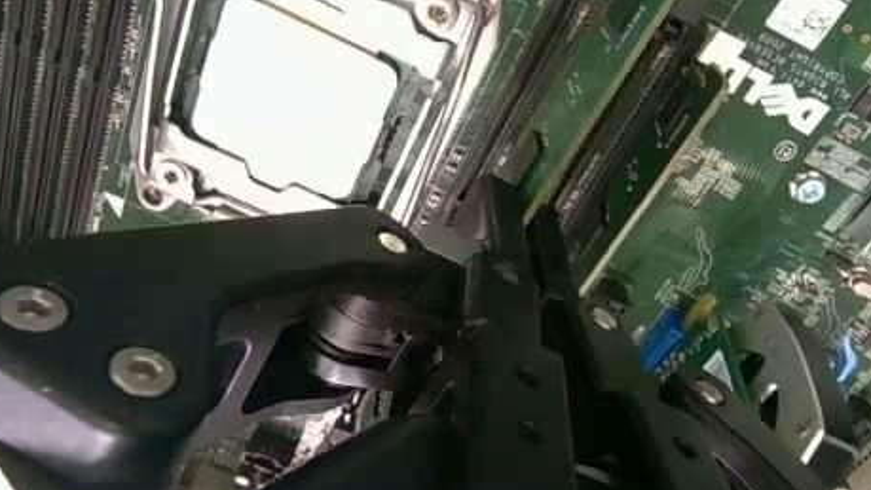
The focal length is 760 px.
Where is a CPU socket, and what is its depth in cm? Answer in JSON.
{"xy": [296, 80], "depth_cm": 17.6}
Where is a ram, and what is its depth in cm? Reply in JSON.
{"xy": [621, 61], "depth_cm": 14.8}
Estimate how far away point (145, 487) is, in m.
0.07
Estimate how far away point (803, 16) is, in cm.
16.2
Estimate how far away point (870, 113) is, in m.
0.17
